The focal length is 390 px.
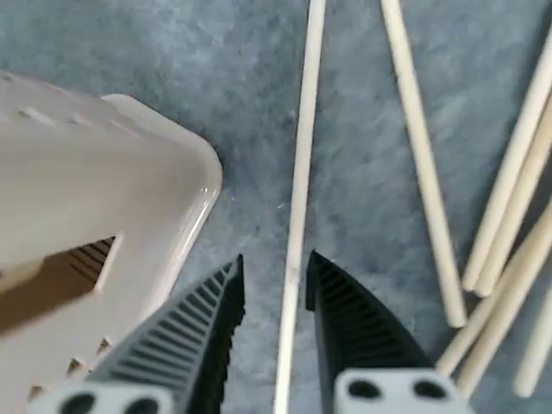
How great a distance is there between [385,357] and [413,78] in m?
0.10

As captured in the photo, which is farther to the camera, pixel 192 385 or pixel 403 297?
pixel 403 297

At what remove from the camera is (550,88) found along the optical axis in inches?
5.10

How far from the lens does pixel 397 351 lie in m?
0.09

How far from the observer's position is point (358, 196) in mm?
158

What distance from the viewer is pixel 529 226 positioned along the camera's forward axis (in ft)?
0.47

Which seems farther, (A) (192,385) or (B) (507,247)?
(B) (507,247)

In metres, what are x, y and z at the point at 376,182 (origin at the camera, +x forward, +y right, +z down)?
(0.156, 0.043, -0.008)

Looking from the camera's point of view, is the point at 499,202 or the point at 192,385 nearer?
the point at 192,385

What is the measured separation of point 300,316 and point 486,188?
0.09 meters

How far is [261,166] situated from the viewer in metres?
0.16

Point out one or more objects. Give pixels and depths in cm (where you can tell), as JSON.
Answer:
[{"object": "basket", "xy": [129, 182]}, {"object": "single wooden chopstick", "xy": [297, 189], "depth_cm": 16.0}, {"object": "grey carpet", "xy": [129, 52]}]

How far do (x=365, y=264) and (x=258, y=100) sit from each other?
0.266 feet

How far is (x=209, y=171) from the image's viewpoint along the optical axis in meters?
0.17

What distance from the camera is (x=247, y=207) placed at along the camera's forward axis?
16.9 centimetres

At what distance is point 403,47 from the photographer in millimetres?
140

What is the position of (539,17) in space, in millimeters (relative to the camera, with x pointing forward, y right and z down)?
(132, 92, -63)
